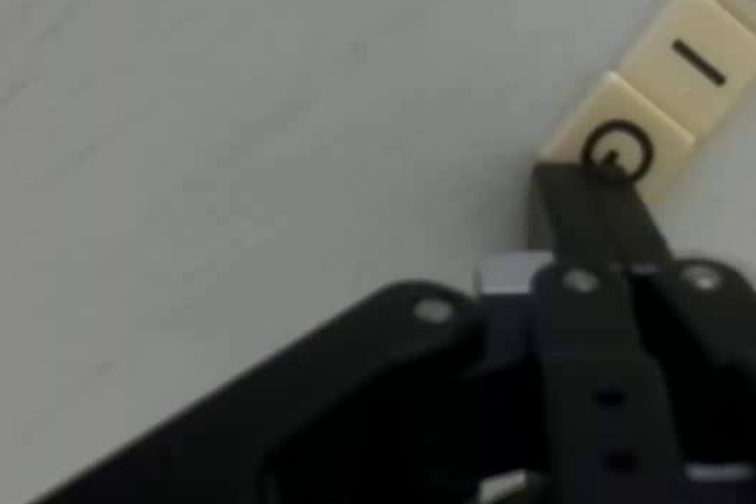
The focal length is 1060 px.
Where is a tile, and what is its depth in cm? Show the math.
Pixel: (694, 61)
Endpoints: (657, 106), (733, 15)
Apparent span = √((733 - 657)² + (106 - 15)²) = 119 px
Physical span ≈ 1.9 cm
Depth = focal length · physical span / apparent span = 1060 · 1.9 / 119 = 16.9 cm
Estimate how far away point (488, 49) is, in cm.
16.7
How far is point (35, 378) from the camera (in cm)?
16.8
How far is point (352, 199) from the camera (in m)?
0.17
